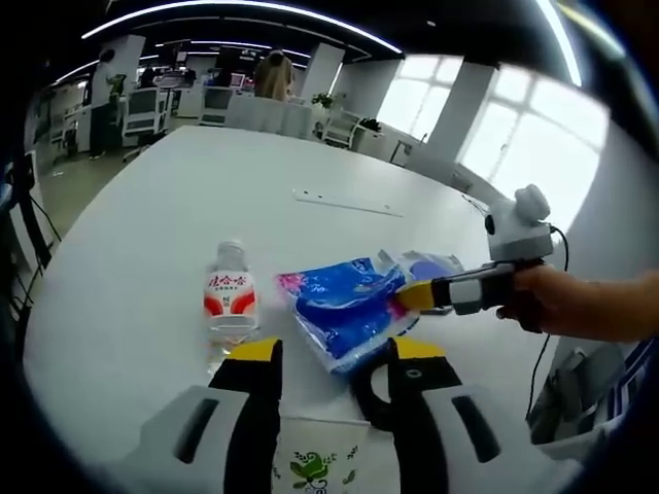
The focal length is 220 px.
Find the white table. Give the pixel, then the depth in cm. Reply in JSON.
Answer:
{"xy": [154, 257], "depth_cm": 20.7}

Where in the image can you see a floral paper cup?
(314, 456)

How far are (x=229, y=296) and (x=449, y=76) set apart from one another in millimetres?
3991

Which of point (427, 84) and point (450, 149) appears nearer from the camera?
point (450, 149)

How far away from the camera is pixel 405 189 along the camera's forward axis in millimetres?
796

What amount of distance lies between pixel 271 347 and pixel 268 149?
0.691 metres

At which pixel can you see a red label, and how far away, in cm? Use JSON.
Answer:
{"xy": [230, 298], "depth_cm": 15.6}

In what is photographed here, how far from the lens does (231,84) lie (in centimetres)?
216.1

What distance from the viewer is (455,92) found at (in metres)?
2.221

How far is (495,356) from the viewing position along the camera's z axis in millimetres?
263

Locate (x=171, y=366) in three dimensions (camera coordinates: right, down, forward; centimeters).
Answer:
(-14.9, 11.0, 13.0)

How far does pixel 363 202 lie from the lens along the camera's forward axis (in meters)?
0.544

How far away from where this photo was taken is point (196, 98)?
10.505 feet

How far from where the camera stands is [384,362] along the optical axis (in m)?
0.212

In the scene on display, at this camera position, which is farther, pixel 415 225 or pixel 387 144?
pixel 387 144

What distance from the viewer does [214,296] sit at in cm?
15.4

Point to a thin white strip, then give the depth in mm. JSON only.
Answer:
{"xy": [347, 203], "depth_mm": 502}

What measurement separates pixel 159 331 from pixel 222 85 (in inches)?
111.21

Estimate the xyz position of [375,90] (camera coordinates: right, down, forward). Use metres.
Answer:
(0.905, -3.558, 4.004)

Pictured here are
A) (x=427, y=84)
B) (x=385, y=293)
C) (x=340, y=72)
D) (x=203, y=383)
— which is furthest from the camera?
(x=340, y=72)

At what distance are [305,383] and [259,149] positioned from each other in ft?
2.186
